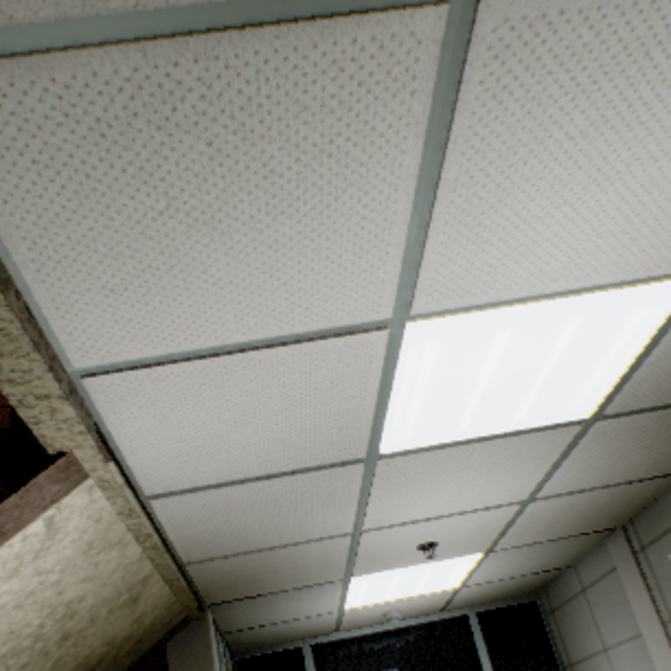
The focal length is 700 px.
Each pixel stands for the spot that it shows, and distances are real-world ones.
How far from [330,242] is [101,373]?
2.63 ft

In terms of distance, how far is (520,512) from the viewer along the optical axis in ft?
13.7

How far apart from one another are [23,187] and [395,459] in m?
2.01

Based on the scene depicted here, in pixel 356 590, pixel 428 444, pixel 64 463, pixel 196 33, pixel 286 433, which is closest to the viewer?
pixel 196 33

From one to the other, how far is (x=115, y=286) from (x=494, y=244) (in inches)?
39.5

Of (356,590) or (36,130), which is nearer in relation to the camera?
(36,130)

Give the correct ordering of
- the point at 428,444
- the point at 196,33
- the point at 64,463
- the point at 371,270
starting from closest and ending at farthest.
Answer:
the point at 196,33, the point at 371,270, the point at 64,463, the point at 428,444

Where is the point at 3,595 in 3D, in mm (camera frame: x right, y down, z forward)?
(-1235, 970, 2433)

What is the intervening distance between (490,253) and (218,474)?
1447 mm

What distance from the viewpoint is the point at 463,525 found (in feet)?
13.5

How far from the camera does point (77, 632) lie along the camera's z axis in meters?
3.14

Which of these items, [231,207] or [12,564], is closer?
[231,207]

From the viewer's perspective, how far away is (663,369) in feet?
9.38

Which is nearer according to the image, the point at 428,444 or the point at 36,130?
the point at 36,130

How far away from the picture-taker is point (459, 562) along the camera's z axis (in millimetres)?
4864

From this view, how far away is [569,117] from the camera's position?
1657mm

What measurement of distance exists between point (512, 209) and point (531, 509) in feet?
8.98

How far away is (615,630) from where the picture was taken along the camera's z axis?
5174mm

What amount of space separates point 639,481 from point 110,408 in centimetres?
318

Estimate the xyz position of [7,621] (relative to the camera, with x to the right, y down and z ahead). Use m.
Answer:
(-1.30, 1.14, 2.58)

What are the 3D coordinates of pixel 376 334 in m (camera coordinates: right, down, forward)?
(0.12, 0.01, 2.20)

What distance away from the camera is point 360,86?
4.81ft

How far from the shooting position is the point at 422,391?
2.58m
